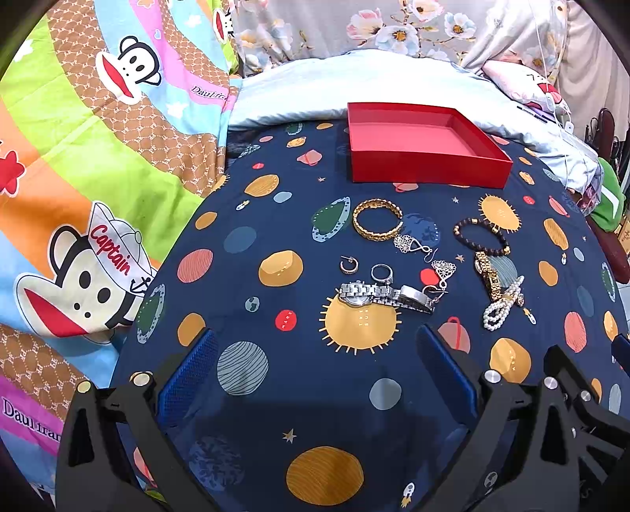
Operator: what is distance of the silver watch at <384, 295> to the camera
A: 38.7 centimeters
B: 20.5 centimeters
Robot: B: 20.5 centimeters
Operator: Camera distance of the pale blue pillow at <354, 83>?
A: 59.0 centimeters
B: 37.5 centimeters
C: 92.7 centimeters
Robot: A: 59.0 centimeters
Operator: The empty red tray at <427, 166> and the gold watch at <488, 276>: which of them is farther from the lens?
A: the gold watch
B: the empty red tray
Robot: B: the empty red tray
